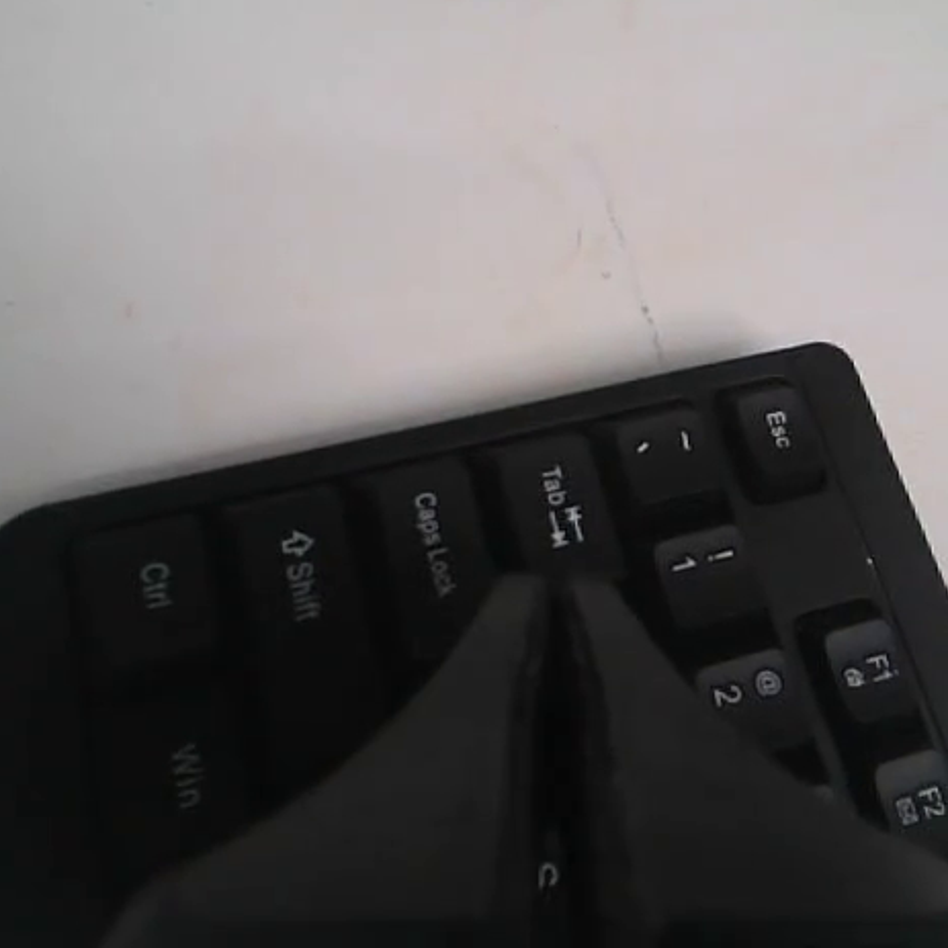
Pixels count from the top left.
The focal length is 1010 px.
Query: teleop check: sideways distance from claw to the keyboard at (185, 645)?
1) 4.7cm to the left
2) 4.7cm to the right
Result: 1
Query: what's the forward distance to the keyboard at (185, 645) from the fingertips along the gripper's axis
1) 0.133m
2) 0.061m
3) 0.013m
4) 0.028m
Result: 3
